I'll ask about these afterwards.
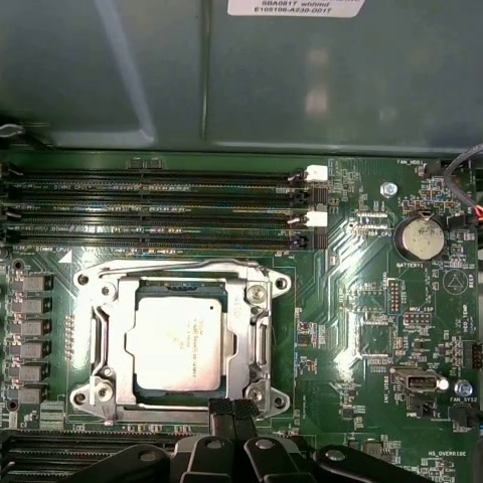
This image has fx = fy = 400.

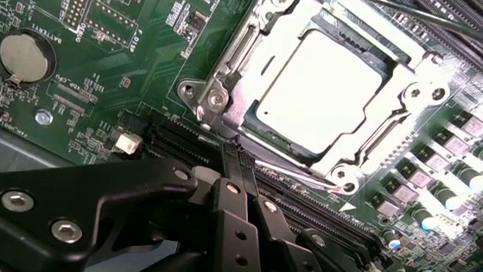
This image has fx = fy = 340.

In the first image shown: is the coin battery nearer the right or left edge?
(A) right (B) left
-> (A) right
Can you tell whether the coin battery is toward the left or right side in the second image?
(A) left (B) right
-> (A) left
